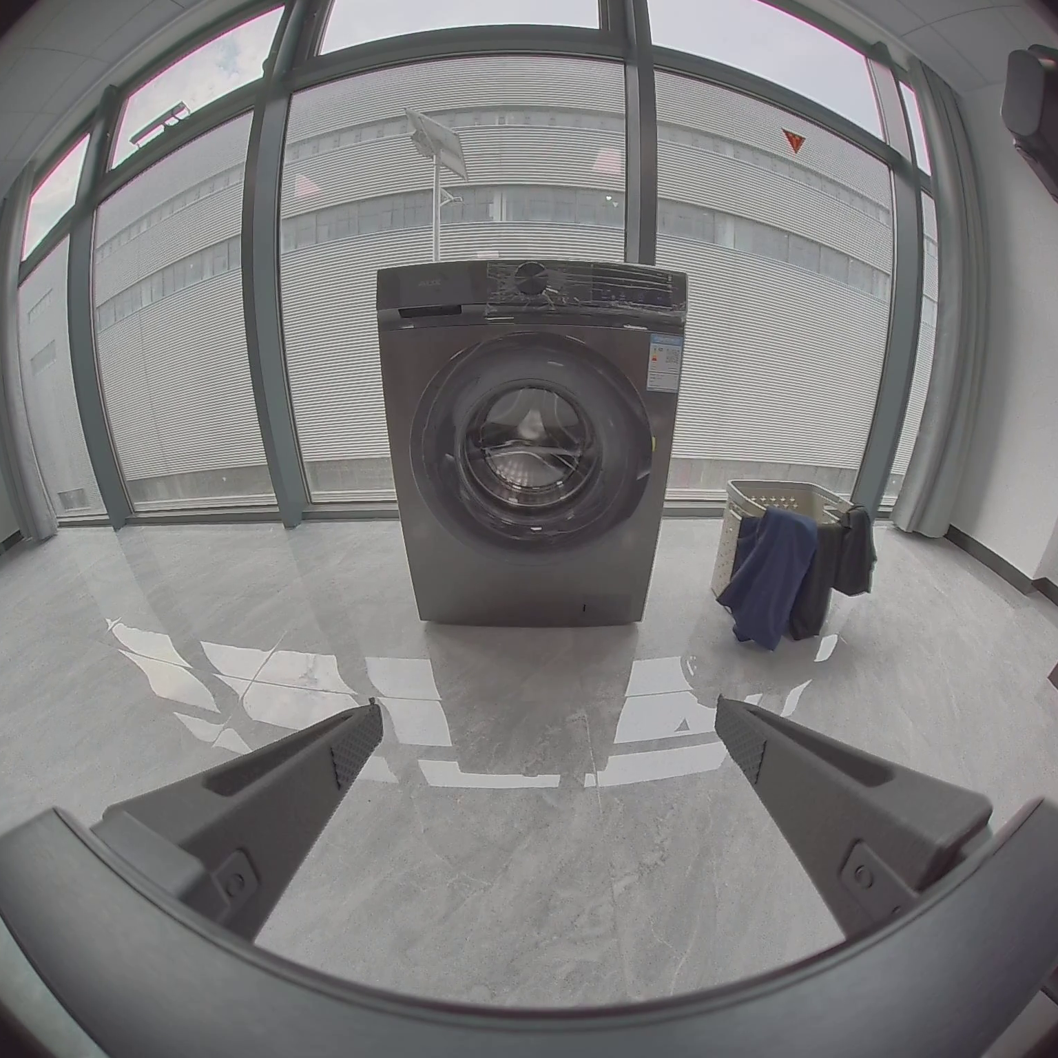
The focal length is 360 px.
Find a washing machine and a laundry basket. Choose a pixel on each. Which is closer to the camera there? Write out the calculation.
Washing machine: pixel (530, 380), depth ≈ 64.5 cm
Laundry basket: pixel (741, 505), depth ≈ 86.0 cm
Comparison: 64.5 < 86.0
Answer: washing machine
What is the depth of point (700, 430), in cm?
149.0
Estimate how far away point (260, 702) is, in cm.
64.0
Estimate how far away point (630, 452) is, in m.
0.71
